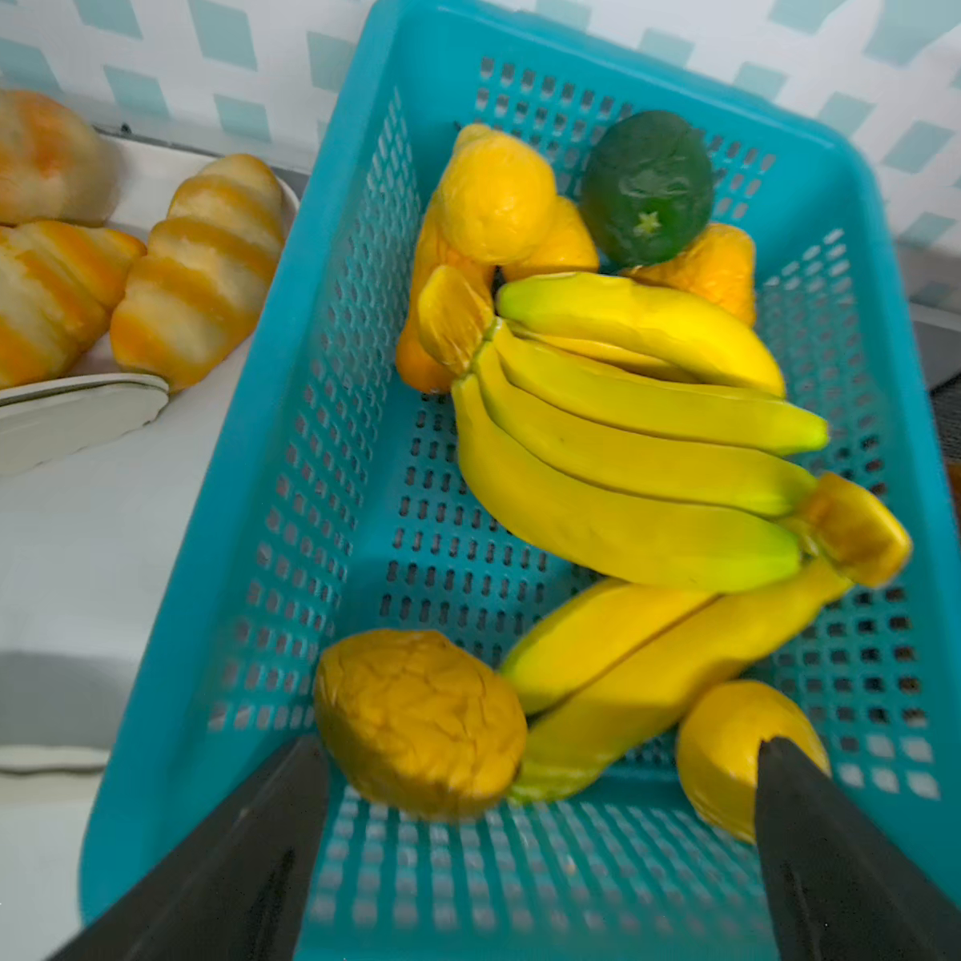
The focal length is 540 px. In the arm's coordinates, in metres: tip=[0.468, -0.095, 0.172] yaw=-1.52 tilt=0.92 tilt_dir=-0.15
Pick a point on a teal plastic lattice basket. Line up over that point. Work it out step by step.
Teal plastic lattice basket: pixel (342, 538)
Spot straight below the gripper: (459, 753)
Error right in the picture ≈ -0.048 m
Error up in the picture ≈ 0.077 m
Picture right, in the arm's axes = (cos(yaw), sin(yaw)) = (cos(-1.52), sin(-1.52)) = (0.051, -0.999)
Picture up, in the arm's axes = (-sin(yaw), cos(yaw)) = (0.999, 0.051)
Move = error right × picture right + error up × picture up = -0.048 × (0.051, -0.999) + 0.077 × (0.999, 0.051) = (0.074, 0.052) m
Goal = tip + move = (0.468, -0.095) + (0.074, 0.052) = (0.542, -0.043) m
Distance to move = √(0.074² + 0.052²) = 0.090 m
Lined up already (within 0.02 m)? 0.090 ≥ 0.02, so no
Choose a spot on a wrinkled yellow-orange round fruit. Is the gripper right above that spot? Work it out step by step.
Wrinkled yellow-orange round fruit: pixel (422, 722)
Spot straight below the gripper: (459, 753)
Error right in the picture ≈ -0.012 m
Error up in the picture ≈ 0.009 m
Picture right, in the arm's axes = (cos(yaw), sin(yaw)) = (cos(-1.52), sin(-1.52)) = (0.051, -0.999)
Picture up, in the arm's axes = (-sin(yaw), cos(yaw)) = (0.999, 0.051)
Move = error right × picture right + error up × picture up = -0.012 × (0.051, -0.999) + 0.009 × (0.999, 0.051) = (0.008, 0.012) m
Goal = tip + move = (0.468, -0.095) + (0.008, 0.012) = (0.476, -0.083) m
Distance to move = √(0.008² + 0.012²) = 0.014 m
Lined up (within 0.02 m)? 0.014 < 0.02, so yes
